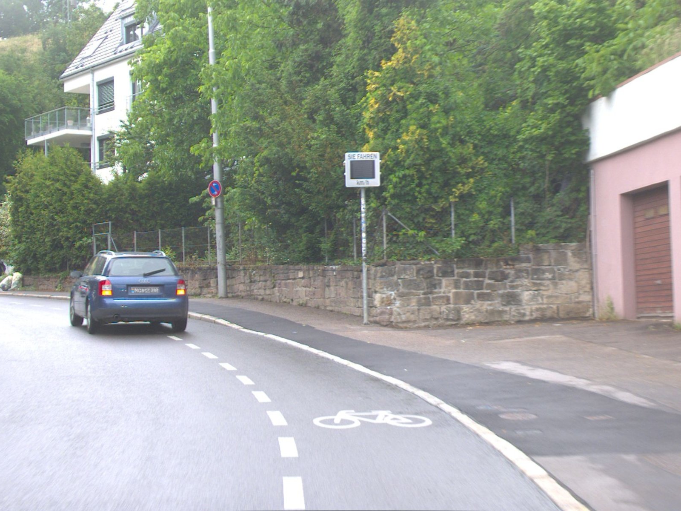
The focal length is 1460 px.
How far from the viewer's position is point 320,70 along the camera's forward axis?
3222cm

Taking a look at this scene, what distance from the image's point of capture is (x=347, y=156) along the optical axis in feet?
93.4

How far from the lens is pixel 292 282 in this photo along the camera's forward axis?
3280cm

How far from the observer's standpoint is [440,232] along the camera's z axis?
27446mm

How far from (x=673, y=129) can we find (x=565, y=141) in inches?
158

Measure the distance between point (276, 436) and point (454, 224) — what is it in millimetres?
16162

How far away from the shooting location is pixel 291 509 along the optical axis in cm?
835

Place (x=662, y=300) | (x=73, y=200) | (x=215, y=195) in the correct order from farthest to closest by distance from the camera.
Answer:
(x=73, y=200)
(x=215, y=195)
(x=662, y=300)

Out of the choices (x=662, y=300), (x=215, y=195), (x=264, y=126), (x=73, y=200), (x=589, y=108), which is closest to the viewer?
(x=662, y=300)

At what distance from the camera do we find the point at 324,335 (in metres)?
24.2

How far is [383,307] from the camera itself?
2701 centimetres

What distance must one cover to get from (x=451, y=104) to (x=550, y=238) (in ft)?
10.1

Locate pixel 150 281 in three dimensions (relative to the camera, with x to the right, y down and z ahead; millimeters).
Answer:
(-3196, 430, 24528)

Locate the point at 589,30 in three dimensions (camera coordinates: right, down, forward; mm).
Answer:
(4386, -3931, 25626)

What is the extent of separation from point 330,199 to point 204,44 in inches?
654

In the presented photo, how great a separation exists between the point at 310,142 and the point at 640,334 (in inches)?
364

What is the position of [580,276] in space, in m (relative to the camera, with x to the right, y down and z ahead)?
(4.33, 0.38, 26.25)

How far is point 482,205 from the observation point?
2706 cm

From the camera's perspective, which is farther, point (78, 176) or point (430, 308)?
point (78, 176)

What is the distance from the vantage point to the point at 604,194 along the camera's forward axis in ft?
85.5

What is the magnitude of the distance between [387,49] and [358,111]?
1465mm

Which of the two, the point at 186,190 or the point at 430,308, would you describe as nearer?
the point at 430,308

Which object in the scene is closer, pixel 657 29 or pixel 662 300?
pixel 662 300
